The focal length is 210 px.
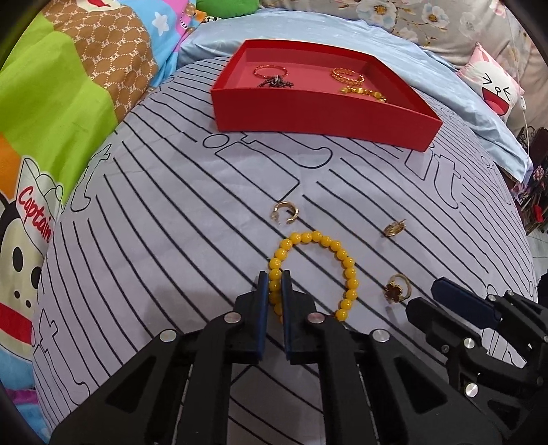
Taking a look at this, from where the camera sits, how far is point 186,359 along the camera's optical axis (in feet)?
0.208

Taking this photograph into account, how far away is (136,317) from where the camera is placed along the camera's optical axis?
0.109m

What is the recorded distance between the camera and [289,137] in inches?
7.51

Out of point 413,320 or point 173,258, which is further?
point 173,258

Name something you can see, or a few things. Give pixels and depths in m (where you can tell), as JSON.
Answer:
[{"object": "small ring", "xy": [393, 229]}, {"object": "bed", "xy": [164, 213], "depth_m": 0.146}, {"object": "open hoop", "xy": [285, 213]}, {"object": "yellow bead bracelet", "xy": [328, 244]}, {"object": "red tray", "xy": [319, 116], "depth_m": 0.173}]

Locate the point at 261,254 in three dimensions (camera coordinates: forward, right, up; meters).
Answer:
(0.136, -0.008, -0.021)

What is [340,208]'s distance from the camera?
0.155m

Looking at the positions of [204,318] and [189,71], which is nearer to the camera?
[204,318]

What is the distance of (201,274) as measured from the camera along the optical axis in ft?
0.419

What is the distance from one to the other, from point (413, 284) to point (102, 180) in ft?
0.967

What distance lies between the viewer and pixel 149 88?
0.880ft

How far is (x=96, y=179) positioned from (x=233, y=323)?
0.208 meters

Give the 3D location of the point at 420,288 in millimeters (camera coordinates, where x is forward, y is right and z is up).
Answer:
(126, 111, -50)

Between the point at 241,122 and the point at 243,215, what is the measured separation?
0.096 metres

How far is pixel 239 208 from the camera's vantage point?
0.496ft

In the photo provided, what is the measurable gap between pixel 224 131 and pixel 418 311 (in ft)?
0.721

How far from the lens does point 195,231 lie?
141mm

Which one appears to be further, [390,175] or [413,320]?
[390,175]
